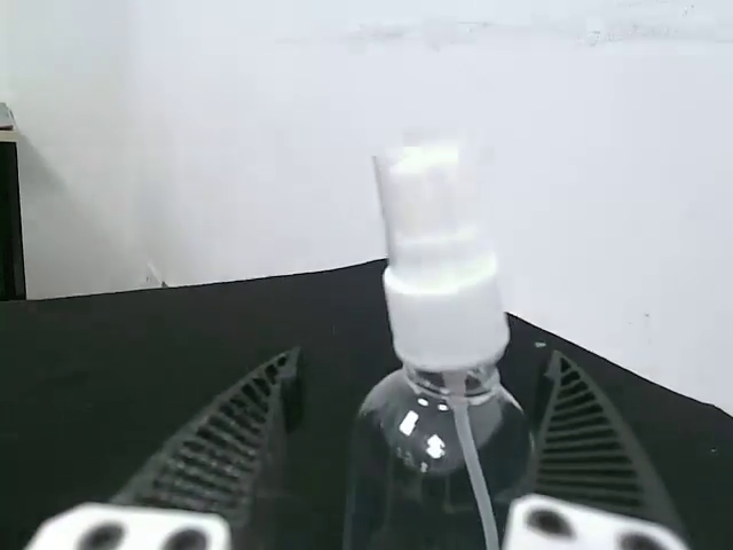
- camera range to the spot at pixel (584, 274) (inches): 16.2
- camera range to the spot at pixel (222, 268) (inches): 37.3
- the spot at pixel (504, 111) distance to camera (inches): 17.4
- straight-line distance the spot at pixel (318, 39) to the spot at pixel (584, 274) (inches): 15.8
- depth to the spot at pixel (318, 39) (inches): 23.8
